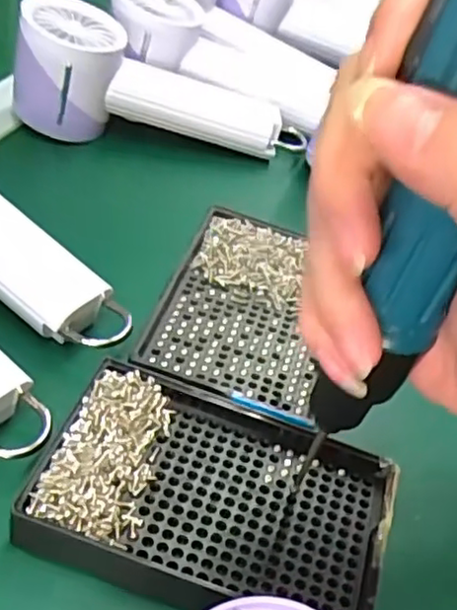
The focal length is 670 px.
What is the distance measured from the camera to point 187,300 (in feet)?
1.131

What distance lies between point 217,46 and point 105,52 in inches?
4.34

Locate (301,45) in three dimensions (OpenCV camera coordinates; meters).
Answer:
(0.055, -0.192, 0.567)

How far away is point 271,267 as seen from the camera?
36.9cm

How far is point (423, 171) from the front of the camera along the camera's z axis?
6.03 inches

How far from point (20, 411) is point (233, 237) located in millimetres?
154

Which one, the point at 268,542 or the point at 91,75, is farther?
the point at 91,75

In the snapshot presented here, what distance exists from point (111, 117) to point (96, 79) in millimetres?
28

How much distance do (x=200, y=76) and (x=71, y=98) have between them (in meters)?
0.095

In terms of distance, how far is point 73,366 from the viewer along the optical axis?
0.314 m

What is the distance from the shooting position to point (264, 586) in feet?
0.759

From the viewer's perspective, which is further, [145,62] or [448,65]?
[145,62]

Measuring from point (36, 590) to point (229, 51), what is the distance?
1.313 feet

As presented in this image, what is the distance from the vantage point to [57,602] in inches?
8.85

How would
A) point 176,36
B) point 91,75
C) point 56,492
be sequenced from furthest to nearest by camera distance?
1. point 176,36
2. point 91,75
3. point 56,492

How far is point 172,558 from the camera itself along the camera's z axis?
9.19 inches

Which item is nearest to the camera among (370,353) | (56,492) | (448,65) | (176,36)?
(448,65)

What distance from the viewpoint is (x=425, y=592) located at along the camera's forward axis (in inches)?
11.30

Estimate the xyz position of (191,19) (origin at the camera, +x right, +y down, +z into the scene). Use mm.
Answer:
(-25, -181, 484)

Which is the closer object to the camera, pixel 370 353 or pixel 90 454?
pixel 370 353

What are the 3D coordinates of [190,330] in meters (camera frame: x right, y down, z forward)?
(-0.019, 0.014, 0.329)

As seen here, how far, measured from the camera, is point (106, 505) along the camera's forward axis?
23.7 cm
